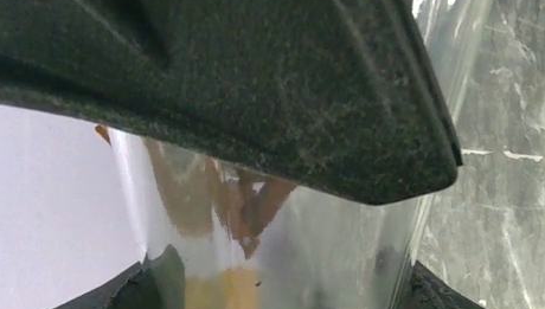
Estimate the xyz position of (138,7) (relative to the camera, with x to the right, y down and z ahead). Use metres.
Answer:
(-0.013, -0.015, 0.053)

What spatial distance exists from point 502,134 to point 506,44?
57 mm

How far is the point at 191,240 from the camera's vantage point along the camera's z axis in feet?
0.339

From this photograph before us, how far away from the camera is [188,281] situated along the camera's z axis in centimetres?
10.9

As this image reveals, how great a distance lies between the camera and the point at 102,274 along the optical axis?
0.630 metres

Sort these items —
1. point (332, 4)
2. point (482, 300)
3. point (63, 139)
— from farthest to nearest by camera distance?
point (63, 139), point (482, 300), point (332, 4)

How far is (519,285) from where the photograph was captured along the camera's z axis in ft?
0.988

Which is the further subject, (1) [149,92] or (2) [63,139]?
(2) [63,139]

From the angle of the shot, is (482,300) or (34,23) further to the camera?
(482,300)

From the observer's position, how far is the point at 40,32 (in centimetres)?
5.6

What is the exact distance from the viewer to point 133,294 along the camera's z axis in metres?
0.106

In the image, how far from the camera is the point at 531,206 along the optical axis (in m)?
0.296

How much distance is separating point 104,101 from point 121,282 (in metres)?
0.063

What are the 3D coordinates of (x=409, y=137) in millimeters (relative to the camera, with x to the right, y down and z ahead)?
(16, -2, 61)

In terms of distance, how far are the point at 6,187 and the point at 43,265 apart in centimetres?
9.9

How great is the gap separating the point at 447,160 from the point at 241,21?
3.0cm

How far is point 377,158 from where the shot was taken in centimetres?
6.3

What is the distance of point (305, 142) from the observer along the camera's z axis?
2.45 inches

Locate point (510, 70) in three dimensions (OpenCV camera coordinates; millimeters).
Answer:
(151, -53, 319)

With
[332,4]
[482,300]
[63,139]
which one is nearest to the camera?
[332,4]

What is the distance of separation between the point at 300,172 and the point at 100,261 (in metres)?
0.615

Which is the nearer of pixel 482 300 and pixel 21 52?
pixel 21 52
